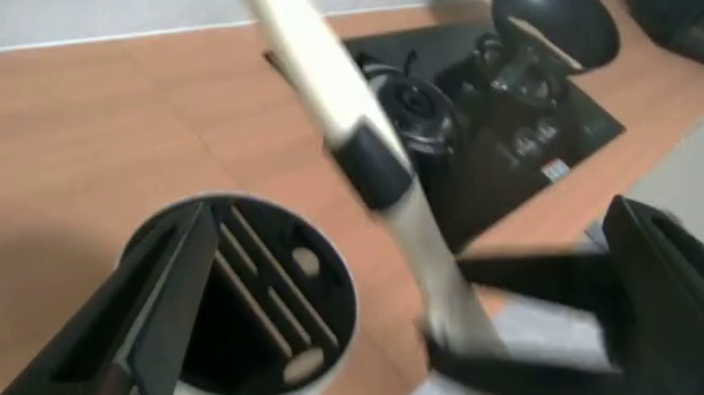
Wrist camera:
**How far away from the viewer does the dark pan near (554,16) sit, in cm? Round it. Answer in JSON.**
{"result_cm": 109}

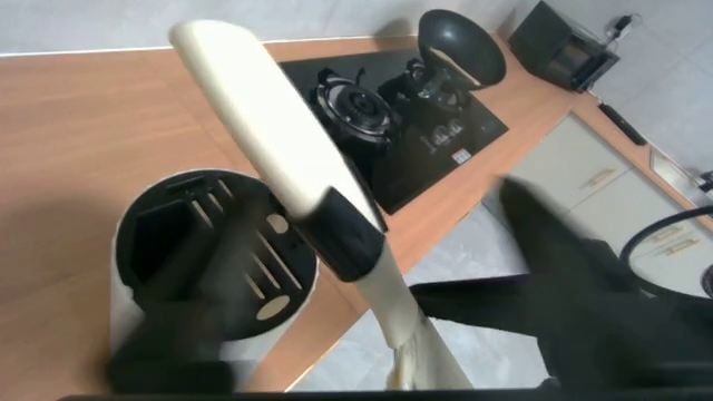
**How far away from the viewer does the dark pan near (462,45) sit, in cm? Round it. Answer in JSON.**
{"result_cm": 105}

